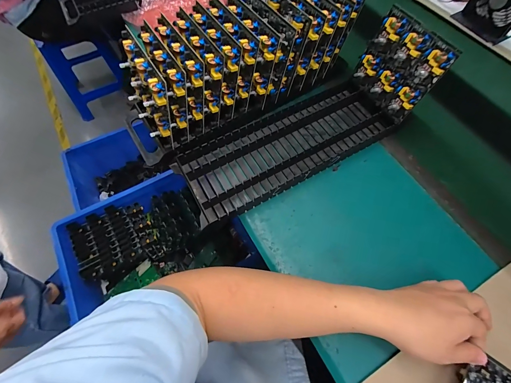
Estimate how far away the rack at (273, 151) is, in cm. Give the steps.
Opposite edges: (192, 194), (373, 103)
Physical size ≈ 37.1 cm
Apparent size = √((373 - 192)² + (194 - 103)²) = 203 px
Focal length ≈ 260 px
Depth = focal length × physical size / apparent size = 260 × 37.1 / 203 = 47.5 cm
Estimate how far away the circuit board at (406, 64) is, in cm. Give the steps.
Opposite edges: (432, 32), (375, 105)
Physical size ≈ 16.2 cm
Apparent size = √((432 - 375)² + (105 - 32)²) = 93 px
Depth = focal length × physical size / apparent size = 260 × 16.2 / 93 = 45.3 cm
